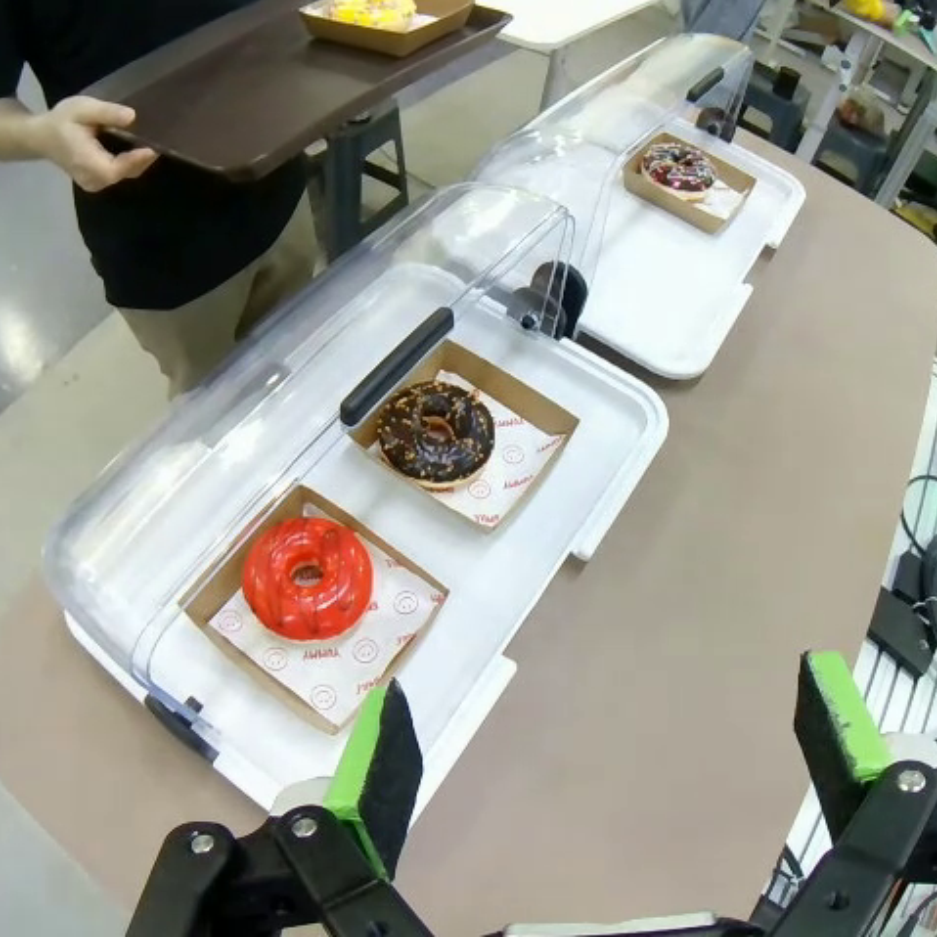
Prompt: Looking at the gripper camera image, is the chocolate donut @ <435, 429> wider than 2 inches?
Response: Yes

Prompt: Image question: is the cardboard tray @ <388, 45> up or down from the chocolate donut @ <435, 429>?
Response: Up

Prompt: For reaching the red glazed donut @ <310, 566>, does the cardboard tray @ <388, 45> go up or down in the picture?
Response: Down

